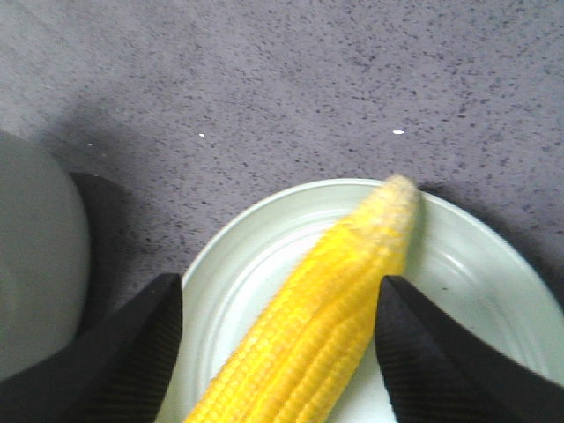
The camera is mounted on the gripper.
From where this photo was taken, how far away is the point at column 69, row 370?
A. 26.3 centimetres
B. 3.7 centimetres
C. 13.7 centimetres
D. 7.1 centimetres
D.

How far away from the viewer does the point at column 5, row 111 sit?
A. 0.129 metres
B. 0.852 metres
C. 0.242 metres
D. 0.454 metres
D.

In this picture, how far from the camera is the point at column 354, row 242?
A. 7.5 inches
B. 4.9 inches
A.

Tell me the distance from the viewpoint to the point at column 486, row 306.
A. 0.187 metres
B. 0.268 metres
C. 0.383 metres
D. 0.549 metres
A.

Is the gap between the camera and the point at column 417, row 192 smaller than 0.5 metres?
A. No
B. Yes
B.

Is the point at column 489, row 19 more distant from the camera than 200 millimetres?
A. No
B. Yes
B.

